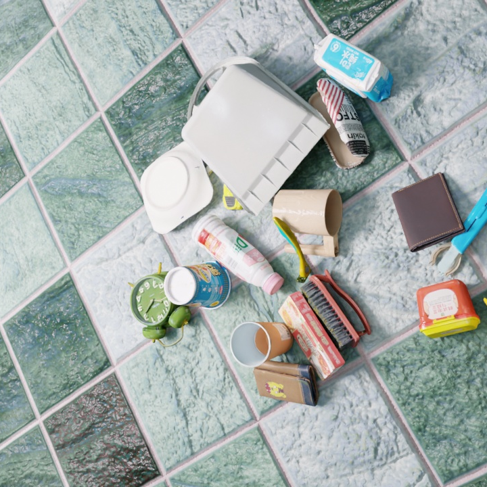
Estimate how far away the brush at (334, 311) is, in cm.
109.9
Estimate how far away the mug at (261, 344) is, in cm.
111.2
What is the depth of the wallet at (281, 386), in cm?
112.7
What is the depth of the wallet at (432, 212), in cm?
103.7
